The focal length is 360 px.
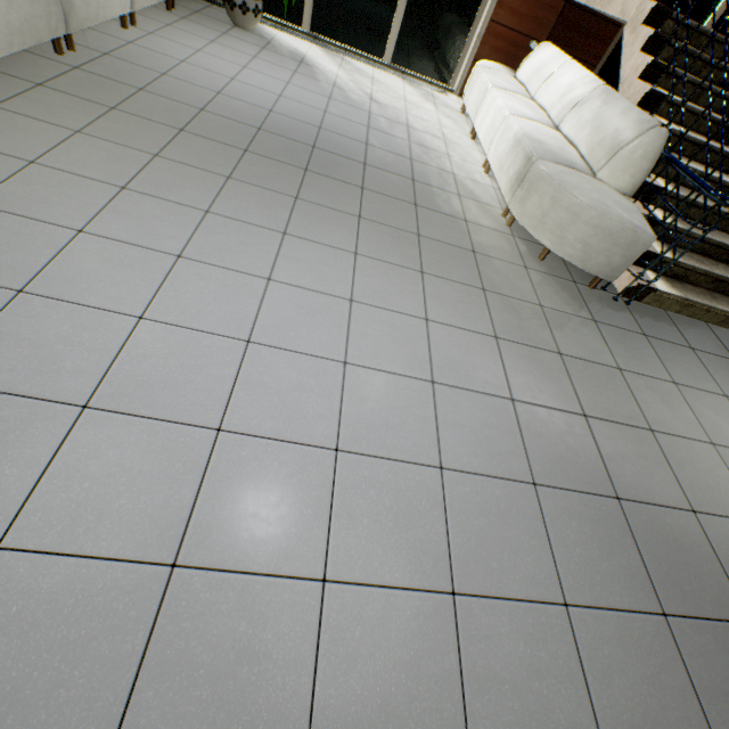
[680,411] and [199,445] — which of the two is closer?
[199,445]

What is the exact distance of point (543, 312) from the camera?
9.19 ft

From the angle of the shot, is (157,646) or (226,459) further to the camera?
(226,459)

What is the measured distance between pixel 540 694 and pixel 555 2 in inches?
318

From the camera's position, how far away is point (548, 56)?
15.7 feet

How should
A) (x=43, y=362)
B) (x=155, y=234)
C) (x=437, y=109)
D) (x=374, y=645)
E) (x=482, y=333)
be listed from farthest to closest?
(x=437, y=109)
(x=482, y=333)
(x=155, y=234)
(x=43, y=362)
(x=374, y=645)

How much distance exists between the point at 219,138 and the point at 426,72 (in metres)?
5.08

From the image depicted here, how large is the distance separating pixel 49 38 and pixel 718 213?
17.7 feet

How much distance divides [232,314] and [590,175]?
3.42m

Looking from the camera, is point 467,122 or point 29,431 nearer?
point 29,431

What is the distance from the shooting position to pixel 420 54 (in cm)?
609

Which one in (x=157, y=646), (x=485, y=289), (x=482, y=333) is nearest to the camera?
(x=157, y=646)

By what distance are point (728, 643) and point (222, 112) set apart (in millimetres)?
4847

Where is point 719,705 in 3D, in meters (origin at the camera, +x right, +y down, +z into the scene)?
(1.37, 1.32, 1.41)

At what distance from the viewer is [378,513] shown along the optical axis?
4.88ft

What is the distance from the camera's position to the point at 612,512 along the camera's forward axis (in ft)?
6.01

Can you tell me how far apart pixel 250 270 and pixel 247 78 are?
3254mm

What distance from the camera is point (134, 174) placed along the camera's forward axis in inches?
93.8

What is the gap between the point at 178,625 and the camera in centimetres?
110

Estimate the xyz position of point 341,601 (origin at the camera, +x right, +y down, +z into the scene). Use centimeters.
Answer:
(-8, 82, 126)

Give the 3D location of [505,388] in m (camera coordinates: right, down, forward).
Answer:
(0.83, 0.14, 2.15)

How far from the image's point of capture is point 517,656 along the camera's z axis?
131cm

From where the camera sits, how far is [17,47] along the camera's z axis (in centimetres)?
262
